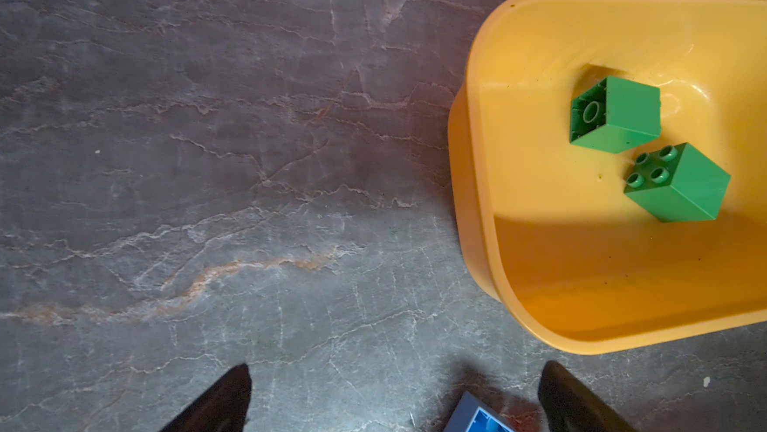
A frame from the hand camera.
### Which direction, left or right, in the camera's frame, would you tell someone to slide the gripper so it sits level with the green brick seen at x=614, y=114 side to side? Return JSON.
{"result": "right"}

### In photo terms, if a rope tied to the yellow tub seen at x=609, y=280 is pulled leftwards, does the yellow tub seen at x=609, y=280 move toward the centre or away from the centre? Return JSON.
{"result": "toward the centre"}

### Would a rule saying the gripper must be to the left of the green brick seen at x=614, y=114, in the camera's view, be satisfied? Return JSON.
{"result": "yes"}

